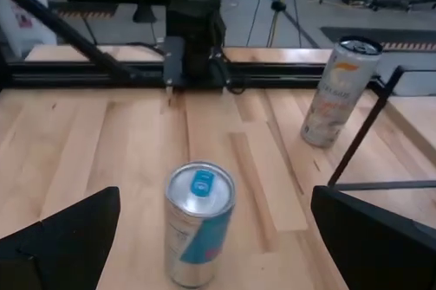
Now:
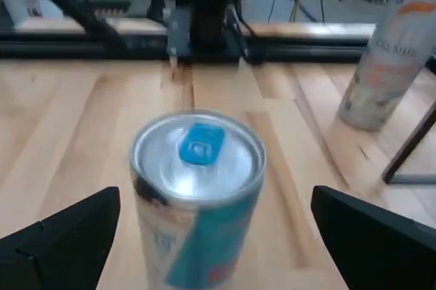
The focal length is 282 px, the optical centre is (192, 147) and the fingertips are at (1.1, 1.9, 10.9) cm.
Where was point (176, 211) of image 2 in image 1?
[189, 219]
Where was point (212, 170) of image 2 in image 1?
[208, 198]
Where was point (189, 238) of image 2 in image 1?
[197, 234]
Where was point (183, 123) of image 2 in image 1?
[191, 169]
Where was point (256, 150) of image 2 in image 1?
[231, 185]
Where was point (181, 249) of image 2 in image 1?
[192, 240]
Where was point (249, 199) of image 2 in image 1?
[228, 212]
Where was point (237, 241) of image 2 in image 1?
[222, 236]
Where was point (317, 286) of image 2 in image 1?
[277, 263]
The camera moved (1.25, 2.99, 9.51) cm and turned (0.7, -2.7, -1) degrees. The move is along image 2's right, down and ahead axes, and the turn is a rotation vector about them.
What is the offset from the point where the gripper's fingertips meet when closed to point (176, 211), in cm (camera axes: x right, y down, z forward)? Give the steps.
In image 1: (189, 219)
Lens distortion: small
With the camera's turn undone = (189, 219) rotated by (-0.7, 2.7, 1) degrees = (201, 223)
Parallax in x = 201 - 176 = 25 px
Pixels from centre = 201 - 192 = 9 px
Depth = (focal length * move right - pixels from centre * move ahead) / parallax = (282 * 1.25 - 9 * 9.51) / 25 = (352.5 - 85.59) / 25 = 266.91 / 25 = 10.7 cm
Right of the camera = (x - centre x) * depth / focal length = (176 - 192) * 10.7 / 282 = -0.6 cm
Down from the camera = (y - centre y) * depth / focal length = (211 - 147) * 10.7 / 282 = 2.4 cm
Offset = (right, down, depth) - fingertips = (-0.6, 2.4, 10.7) - (1.1, 1.9, 10.9) = (-1.7, 0.5, -0.2) cm
Between the fingers? yes
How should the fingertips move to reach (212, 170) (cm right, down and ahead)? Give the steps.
In image 1: (208, 198)
Lens distortion: small
With the camera's turn undone = (208, 198) rotated by (-0.7, 2.7, 1) degrees = (220, 202)
Parallax in y = 202 - 170 = 32 px
Pixels from centre = 202 - 147 = 55 px
Depth = (focal length * move down - pixels from centre * move ahead) / parallax = (282 * 2.99 - 55 * 9.51) / 32 = (843.18 - 523.05) / 32 = 320.13 / 32 = 10.0 cm
Right of the camera = (x - centre x) * depth / focal length = (212 - 192) * 10.0 / 282 = 0.7 cm
Down from the camera = (y - centre y) * depth / focal length = (170 - 147) * 10.0 / 282 = 0.8 cm
Offset = (right, down, depth) - fingertips = (0.7, 0.8, 10.0) - (1.1, 1.9, 10.9) = (-0.4, -1.1, -0.9) cm
Between the fingers? maybe
